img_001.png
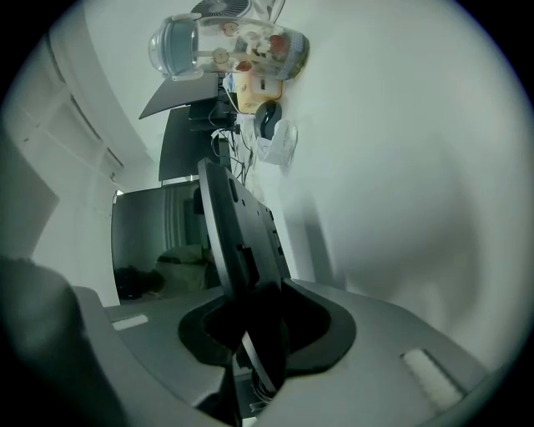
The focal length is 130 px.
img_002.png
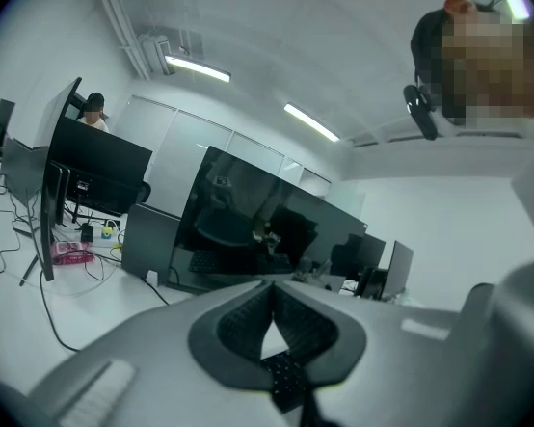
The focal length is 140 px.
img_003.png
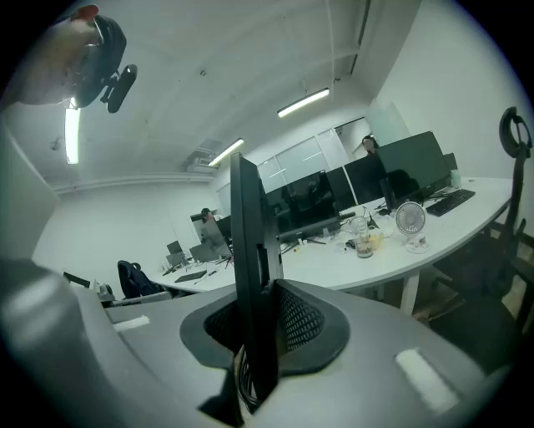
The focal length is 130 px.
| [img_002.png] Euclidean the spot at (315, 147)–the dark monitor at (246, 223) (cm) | 379.6 |
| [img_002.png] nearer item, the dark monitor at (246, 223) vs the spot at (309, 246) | dark monitor at (246, 223) |
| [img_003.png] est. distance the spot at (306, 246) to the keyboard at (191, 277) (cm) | 119.4 |
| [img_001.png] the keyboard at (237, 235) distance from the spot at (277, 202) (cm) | 17.3 |
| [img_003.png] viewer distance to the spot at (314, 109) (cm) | 281.6 |
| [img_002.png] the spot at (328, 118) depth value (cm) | 290.3 |
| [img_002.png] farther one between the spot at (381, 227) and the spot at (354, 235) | spot at (381, 227) |
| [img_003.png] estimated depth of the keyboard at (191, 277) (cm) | 113.3 |
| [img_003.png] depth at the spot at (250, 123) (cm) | 326.1 |
